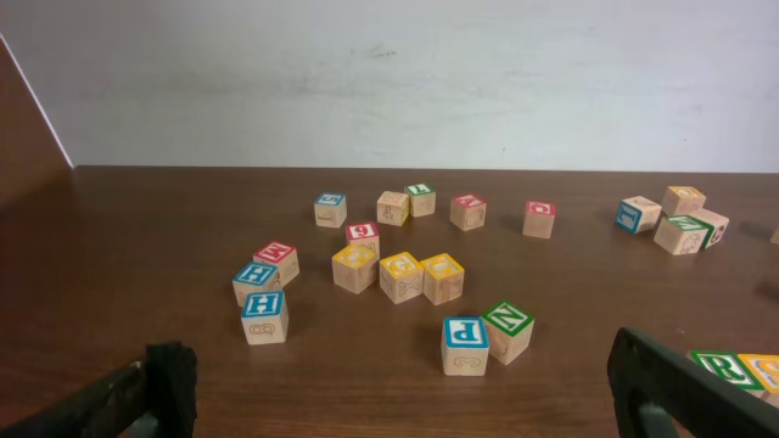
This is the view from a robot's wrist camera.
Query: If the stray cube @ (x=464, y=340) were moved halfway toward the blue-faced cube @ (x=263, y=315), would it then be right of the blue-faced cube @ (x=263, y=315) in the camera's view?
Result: yes
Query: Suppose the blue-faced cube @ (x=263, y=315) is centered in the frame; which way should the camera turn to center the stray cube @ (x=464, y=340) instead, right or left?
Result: right
